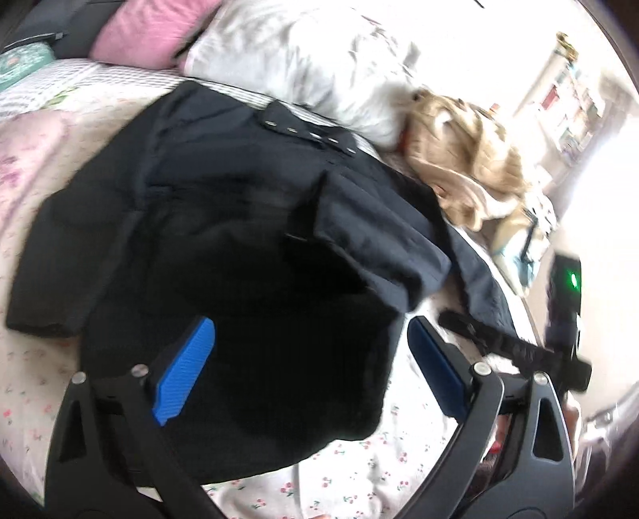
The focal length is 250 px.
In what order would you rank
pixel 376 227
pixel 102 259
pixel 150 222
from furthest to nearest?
1. pixel 376 227
2. pixel 150 222
3. pixel 102 259

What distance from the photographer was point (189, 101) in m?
0.293

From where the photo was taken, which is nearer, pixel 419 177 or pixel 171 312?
pixel 171 312

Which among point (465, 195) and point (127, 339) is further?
point (465, 195)

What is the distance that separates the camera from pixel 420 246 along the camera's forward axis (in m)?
0.382

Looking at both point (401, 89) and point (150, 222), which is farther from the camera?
point (401, 89)

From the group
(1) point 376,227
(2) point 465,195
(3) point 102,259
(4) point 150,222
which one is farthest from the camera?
(2) point 465,195

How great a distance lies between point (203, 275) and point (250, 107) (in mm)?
365

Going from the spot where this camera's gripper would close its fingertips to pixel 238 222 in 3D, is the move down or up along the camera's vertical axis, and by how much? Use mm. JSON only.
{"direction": "up", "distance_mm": 75}

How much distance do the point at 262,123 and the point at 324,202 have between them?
0.796ft

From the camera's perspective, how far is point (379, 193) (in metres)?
0.483

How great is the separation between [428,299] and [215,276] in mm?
381

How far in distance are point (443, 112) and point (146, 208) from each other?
0.887 m

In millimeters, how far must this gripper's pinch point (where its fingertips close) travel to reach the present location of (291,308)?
143

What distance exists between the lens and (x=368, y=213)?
0.341m

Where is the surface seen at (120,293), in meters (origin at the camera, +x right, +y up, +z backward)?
(-0.179, -0.036, -0.174)

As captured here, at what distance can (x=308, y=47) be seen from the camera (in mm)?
546

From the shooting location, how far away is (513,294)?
0.672 meters

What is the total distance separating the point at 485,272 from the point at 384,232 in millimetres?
330

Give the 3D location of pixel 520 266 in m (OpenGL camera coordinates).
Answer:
(0.784, -0.048, -0.684)

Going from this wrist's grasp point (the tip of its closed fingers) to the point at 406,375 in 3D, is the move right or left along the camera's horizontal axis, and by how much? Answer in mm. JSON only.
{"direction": "right", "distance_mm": 152}

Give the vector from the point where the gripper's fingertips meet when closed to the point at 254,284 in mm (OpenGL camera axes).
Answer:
(-64, 1, -134)

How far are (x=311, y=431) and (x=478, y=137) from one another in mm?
988

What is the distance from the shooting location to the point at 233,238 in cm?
28.4

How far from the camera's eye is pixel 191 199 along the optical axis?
0.286m

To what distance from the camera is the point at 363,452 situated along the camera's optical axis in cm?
21.4

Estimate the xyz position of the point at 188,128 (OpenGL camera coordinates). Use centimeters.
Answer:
(-19.2, 19.3, -30.9)
